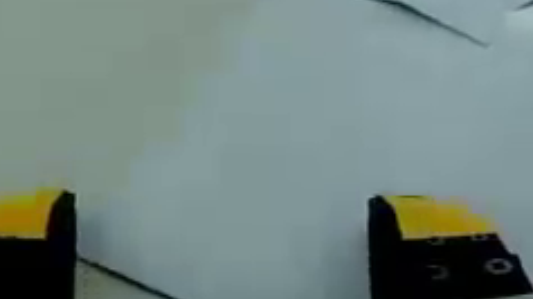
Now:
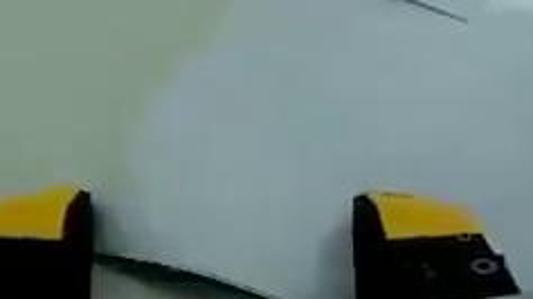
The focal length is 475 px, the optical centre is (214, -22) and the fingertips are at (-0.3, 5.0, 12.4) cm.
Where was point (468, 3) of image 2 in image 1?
[484, 22]
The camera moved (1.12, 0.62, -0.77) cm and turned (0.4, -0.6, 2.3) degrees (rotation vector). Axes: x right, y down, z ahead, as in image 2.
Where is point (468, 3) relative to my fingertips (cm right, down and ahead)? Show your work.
In image 1: (484, 22)
Lens distortion: too large to triangulate
Depth: about 25.3 cm
Right of the camera: about 15.1 cm
Down from the camera: about 1.5 cm
Offset = (right, down, depth) - fingertips = (15.1, 1.5, 25.3) - (-0.3, 5.0, 12.4) = (15.4, -3.5, 12.9) cm
If I closed now, would that point be between the fingertips? no
